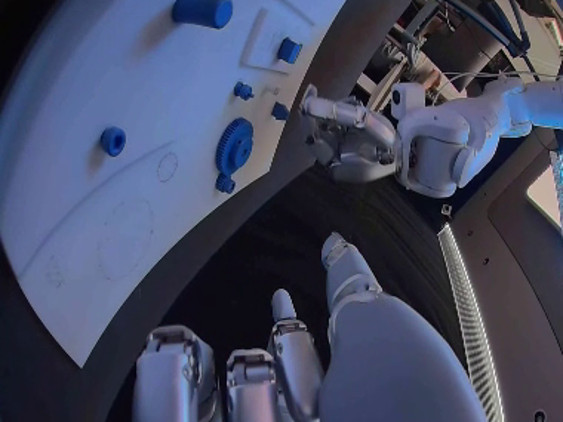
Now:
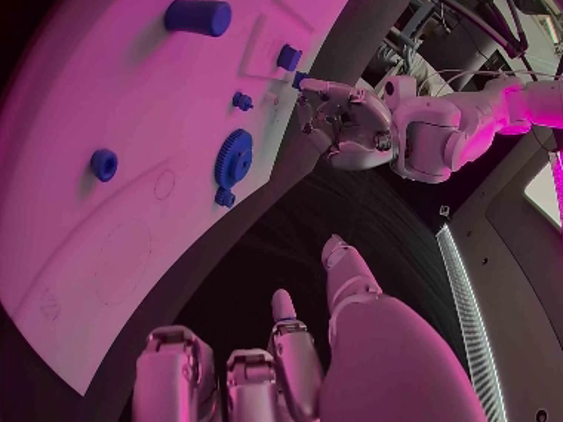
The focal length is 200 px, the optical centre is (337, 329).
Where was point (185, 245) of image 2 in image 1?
[186, 227]
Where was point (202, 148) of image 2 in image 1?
[204, 134]
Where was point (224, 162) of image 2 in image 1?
[225, 148]
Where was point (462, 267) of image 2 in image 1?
[463, 266]
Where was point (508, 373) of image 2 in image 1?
[507, 374]
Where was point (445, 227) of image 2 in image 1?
[446, 226]
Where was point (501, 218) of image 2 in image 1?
[503, 219]
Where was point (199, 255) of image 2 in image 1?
[199, 240]
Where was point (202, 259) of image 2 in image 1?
[202, 244]
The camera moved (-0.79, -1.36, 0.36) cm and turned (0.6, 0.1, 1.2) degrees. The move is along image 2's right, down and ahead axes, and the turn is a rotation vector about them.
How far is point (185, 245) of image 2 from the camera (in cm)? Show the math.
Same point in image 1: (186, 227)
Lens distortion: too large to triangulate
Depth by eye ≈ 18.9 cm
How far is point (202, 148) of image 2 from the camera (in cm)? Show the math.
Same point in image 1: (204, 134)
Lens distortion: too large to triangulate
Depth by eye ≈ 13.1 cm
